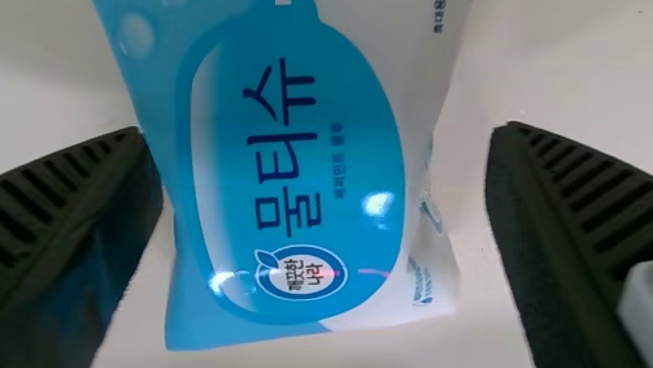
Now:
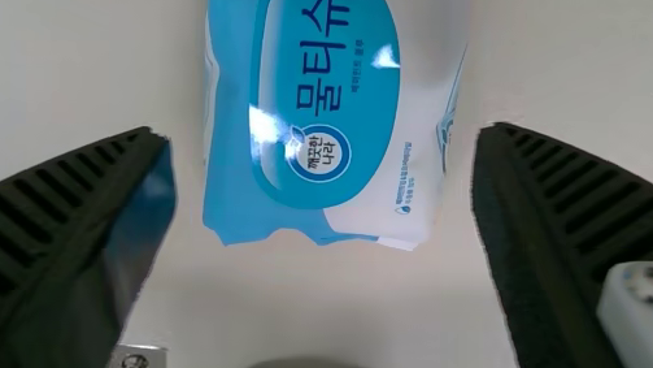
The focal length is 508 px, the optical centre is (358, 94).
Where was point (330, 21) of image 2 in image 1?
[287, 101]
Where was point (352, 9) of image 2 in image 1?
[318, 79]
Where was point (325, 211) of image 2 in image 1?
[322, 322]
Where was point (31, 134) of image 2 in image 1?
out of view
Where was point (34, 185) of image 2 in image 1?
on the gripper
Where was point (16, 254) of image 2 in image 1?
on the gripper
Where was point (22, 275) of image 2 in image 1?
on the gripper
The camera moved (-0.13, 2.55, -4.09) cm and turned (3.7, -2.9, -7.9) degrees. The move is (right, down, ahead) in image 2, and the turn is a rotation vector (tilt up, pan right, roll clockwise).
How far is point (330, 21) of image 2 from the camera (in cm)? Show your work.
Match in image 1: (287, 101)
Lens distortion: small
Corrected for the turn = (287, 101) rotated by (-3.7, 2.9, 7.9) degrees = (310, 126)
Shift in y = 126 - 21 = 105 px
Pixels from centre = 126 - 94 = 32 px
Depth = (focal length * move down - pixels from centre * move ahead) / shift = (508 * 2.55 - 32 * (-4.09)) / 105 = (1295.4 - (-130.88)) / 105 = 1426.28 / 105 = 13.6 cm
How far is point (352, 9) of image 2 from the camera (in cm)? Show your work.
Match in image 1: (318, 79)
Lens distortion: small
Corrected for the turn = (318, 79) rotated by (-3.7, 2.9, 7.9) degrees = (344, 108)
Shift in y = 108 - 9 = 99 px
Pixels from centre = 108 - 94 = 14 px
Depth = (focal length * move down - pixels from centre * move ahead) / shift = (508 * 2.55 - 14 * (-4.09)) / 99 = (1295.4 - (-57.26)) / 99 = 1352.66 / 99 = 13.7 cm
